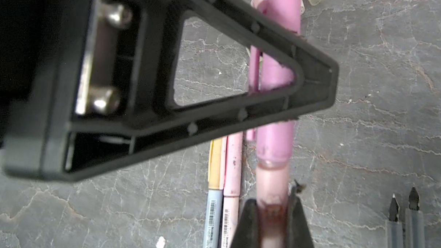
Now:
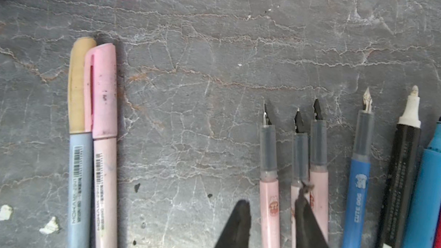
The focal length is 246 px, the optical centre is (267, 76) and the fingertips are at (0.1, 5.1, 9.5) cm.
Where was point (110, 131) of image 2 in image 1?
[236, 191]
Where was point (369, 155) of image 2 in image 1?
out of view
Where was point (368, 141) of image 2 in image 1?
out of view
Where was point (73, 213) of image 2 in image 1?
out of view
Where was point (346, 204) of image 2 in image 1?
out of view
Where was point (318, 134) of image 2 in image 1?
[414, 226]
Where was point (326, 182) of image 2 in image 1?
out of view
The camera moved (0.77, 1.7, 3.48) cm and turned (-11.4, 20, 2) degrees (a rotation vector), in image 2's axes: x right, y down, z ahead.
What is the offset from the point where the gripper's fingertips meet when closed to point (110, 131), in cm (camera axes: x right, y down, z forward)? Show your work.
In image 1: (236, 191)
Lens distortion: small
Without the rotation = (236, 191) rotated by (11.4, -20, -2) degrees = (150, 147)
Parallax in x = 150 − 110 = 40 px
Pixels from centre = 150 − 267 = -117 px
Depth = (focal length × move right − pixels from centre × move ahead) / parallax = (246 × 0.77 − (-117) × 3.48) / 40 = (189.42 − (-407.16)) / 40 = 596.58 / 40 = 14.9 cm
Right of the camera ≈ -9.5 cm
Down from the camera ≈ 3.1 cm
From the fingertips = (right, down, depth) − fingertips = (-9.5, 3.1, 14.9) − (0.1, 5.1, 9.5) = (-9.6, -2.0, 5.4) cm
Between the fingers? no
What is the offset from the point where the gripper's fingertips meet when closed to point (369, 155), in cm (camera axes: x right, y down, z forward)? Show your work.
In image 1: out of view, so can't triangulate
Depth ≈ 16.1 cm
Right of the camera ≈ 6.7 cm
Down from the camera ≈ 4.8 cm
From the fingertips = (right, down, depth) − fingertips = (6.7, 4.8, 16.1) − (0.1, 5.1, 9.5) = (6.6, -0.3, 6.6) cm
Between the fingers? no
